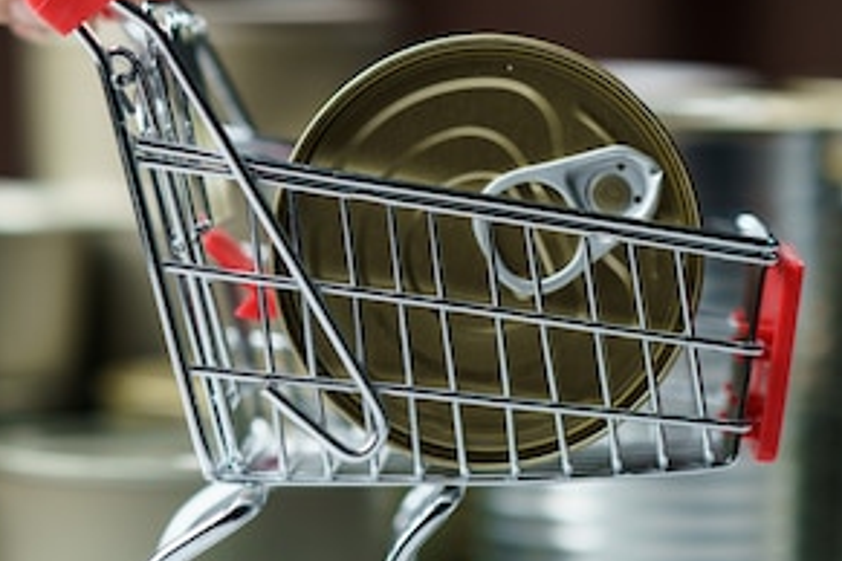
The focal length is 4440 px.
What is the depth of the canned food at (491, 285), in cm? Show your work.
Opposite edges: (488, 34), (488, 473)
Real span ≈ 7.8 cm
Span in the image = 473 - 34 = 439 px
Depth = focal length · real span / span in the image = 4440 · 7.8 / 439 = 78.9 cm
